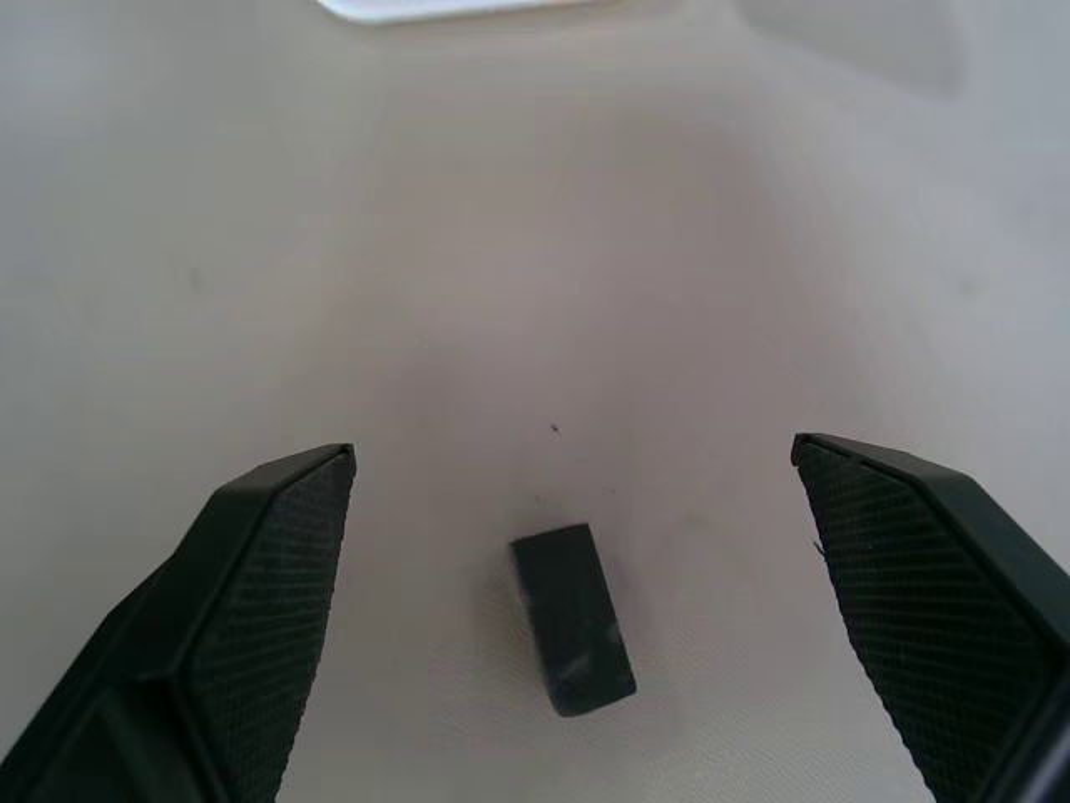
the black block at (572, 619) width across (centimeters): 1.5
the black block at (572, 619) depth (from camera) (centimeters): 11.0
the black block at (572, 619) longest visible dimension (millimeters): 30
